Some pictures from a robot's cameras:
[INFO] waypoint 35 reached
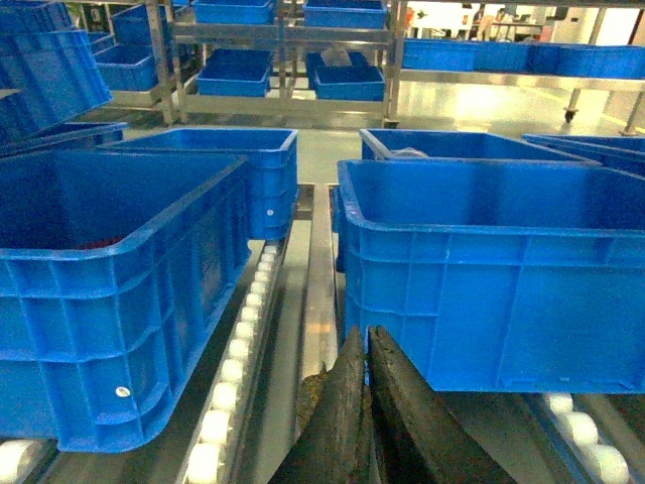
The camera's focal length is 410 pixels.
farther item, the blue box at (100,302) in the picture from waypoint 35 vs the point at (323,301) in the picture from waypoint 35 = the point at (323,301) in the picture from waypoint 35
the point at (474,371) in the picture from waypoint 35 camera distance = 14 in
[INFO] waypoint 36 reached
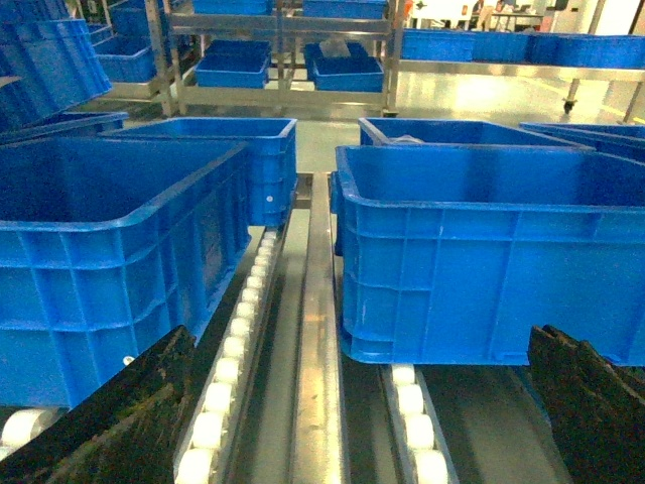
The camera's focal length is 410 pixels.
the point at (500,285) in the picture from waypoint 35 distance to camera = 13 in
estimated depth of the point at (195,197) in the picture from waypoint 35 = 15 in
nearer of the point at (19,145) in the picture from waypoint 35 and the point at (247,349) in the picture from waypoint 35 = the point at (247,349) in the picture from waypoint 35
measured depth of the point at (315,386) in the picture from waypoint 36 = 13 in
